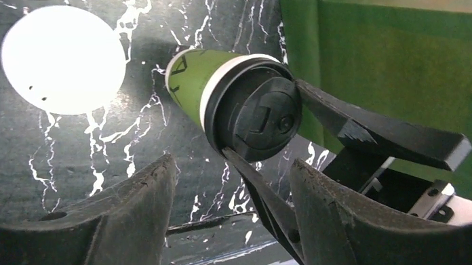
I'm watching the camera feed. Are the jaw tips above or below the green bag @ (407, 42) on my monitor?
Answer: below
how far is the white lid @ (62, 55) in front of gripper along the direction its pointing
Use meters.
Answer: 0.107m
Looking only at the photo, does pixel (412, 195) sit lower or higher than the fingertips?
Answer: lower
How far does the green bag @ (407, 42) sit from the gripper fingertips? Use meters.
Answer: 0.195m
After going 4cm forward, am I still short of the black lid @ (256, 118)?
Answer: yes
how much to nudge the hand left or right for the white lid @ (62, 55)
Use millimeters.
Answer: 135mm left
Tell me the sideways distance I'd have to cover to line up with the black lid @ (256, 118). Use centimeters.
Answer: 1.8cm right
